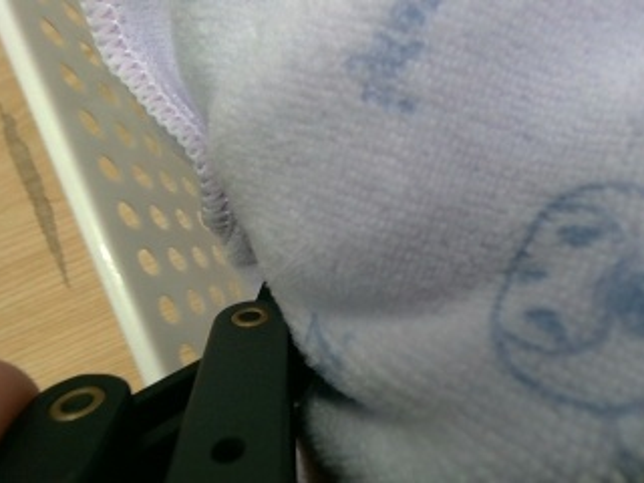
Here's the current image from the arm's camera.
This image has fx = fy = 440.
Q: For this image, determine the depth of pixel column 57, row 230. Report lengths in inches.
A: 8.4 in
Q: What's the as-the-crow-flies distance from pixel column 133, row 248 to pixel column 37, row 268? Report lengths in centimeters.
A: 11.9 cm
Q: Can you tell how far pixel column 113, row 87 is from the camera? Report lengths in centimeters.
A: 15.6 cm
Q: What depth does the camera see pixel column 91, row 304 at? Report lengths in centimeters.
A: 21.1 cm
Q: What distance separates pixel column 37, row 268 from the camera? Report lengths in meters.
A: 0.215 m
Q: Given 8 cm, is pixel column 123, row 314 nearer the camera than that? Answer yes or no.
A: No
